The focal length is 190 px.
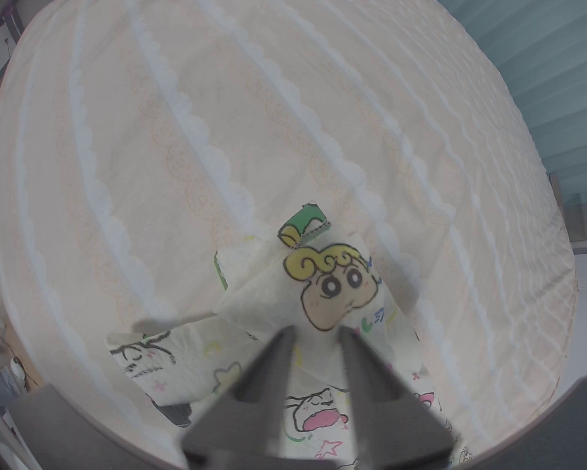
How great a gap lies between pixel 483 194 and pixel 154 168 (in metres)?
0.356

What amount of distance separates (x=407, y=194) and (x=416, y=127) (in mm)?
84

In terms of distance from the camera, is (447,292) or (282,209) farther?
(447,292)

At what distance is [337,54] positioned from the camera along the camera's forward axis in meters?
0.148

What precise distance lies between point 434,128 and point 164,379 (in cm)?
31.0

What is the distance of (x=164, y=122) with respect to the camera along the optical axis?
11.0 cm

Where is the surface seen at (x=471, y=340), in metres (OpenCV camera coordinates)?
(0.211, 0.132, 0.157)

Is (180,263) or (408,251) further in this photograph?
(408,251)

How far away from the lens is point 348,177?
0.441 ft

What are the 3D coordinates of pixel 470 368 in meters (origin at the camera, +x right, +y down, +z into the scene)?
(0.222, 0.178, 0.156)

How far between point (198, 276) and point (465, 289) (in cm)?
25.1

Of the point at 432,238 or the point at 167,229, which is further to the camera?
the point at 432,238

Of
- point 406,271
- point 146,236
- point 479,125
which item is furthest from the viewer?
point 479,125

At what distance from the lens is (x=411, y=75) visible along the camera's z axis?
17.4cm

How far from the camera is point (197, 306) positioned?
0.106 m

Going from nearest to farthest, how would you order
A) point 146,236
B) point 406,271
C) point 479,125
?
point 146,236 → point 406,271 → point 479,125

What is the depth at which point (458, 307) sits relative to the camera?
15.3 centimetres

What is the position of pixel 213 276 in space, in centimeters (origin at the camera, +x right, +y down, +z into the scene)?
(-4.7, 2.4, 11.0)

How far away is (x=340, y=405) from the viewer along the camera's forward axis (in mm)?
100

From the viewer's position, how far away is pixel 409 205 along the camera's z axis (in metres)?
0.146

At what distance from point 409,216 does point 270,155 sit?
0.121m

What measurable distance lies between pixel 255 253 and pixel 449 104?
0.325 m

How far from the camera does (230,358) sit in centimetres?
9.4
